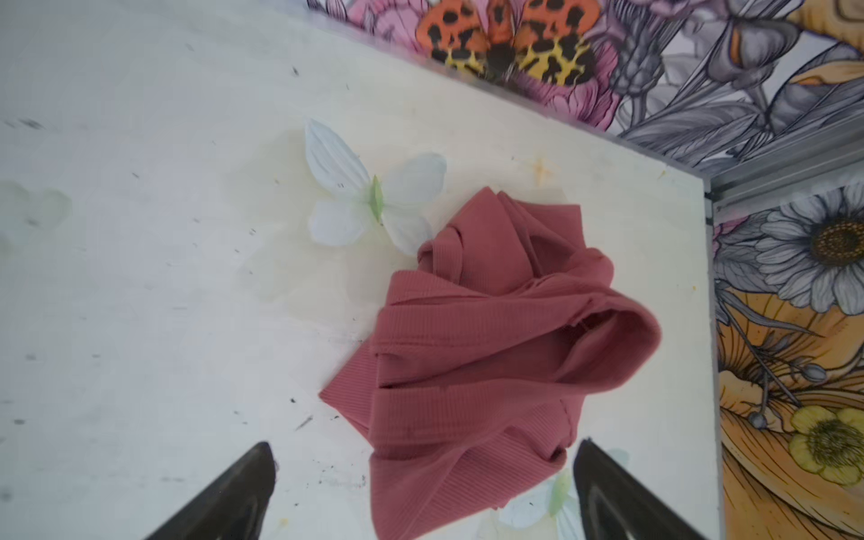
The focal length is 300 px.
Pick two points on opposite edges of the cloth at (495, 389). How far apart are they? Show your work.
Real size ≈ 13.3 cm
Opposite edges: (390, 282), (565, 461)
Size in the image = sqrt((565 - 390)^2 + (461 - 282)^2) = 250 px
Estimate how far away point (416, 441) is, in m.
0.126
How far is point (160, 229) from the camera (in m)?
0.179
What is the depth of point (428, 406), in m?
0.130
